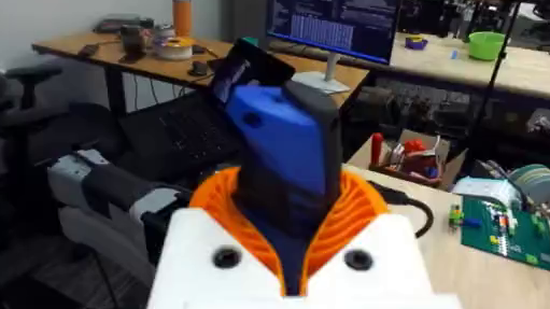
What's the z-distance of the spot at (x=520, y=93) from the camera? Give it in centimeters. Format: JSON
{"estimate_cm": 191.3}
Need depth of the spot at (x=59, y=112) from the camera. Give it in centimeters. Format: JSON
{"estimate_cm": 152.6}
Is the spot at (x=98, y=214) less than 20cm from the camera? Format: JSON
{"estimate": false}
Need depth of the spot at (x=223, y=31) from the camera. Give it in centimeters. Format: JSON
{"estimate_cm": 366.9}
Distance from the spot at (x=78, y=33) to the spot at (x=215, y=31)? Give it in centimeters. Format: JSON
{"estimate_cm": 143.5}
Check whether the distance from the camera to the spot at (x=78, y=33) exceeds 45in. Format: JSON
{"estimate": true}
